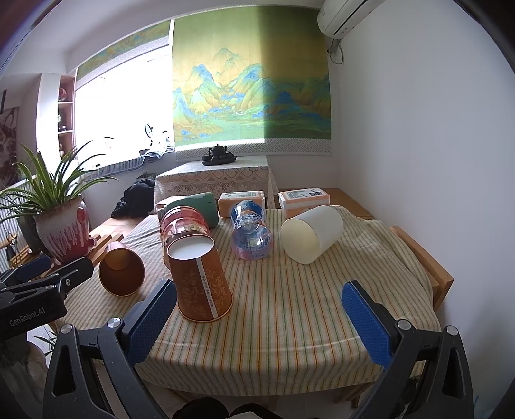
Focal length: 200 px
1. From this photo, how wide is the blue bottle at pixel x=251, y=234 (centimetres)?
5.5 centimetres
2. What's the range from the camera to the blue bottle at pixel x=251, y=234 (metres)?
0.303 metres
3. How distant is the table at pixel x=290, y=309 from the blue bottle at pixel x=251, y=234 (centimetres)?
13.0 centimetres
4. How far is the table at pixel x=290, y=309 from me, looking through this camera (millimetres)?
220 millimetres
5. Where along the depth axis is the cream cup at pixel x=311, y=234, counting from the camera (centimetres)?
27.2 centimetres
